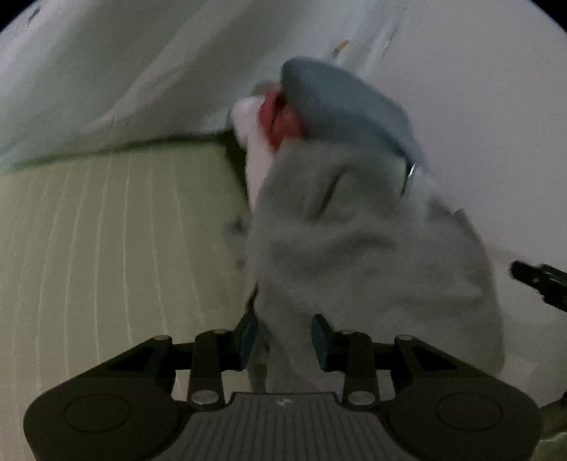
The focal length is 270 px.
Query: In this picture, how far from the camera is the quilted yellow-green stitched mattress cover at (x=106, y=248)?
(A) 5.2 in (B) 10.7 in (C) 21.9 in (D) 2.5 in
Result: B
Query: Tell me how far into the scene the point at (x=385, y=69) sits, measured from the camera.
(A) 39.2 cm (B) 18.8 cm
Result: A
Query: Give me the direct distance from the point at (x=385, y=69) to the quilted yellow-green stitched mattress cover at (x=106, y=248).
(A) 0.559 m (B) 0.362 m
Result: A
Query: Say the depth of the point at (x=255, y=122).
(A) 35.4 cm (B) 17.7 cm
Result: A
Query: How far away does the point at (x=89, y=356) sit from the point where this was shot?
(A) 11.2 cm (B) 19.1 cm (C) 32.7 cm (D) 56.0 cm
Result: B
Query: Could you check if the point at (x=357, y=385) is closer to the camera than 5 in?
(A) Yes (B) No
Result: A
